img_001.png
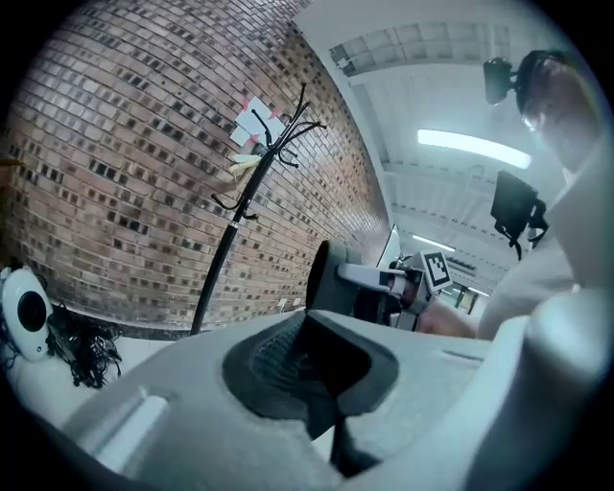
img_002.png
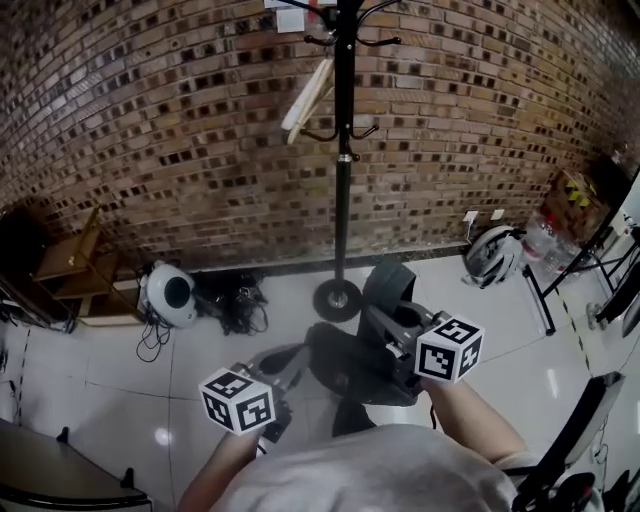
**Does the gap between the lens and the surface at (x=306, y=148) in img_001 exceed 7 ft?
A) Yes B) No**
B

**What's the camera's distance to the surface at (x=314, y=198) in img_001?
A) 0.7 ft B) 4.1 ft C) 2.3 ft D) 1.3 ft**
B

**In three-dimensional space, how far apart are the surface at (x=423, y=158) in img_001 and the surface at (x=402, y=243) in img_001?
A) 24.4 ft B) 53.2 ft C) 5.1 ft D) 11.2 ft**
D

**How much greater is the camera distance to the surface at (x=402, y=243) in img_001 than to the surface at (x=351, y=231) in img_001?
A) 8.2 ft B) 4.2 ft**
A

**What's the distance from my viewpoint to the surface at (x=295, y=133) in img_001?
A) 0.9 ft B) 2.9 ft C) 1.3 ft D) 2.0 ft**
B

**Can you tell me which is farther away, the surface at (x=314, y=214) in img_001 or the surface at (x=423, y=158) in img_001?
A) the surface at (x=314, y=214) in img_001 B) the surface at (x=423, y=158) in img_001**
B

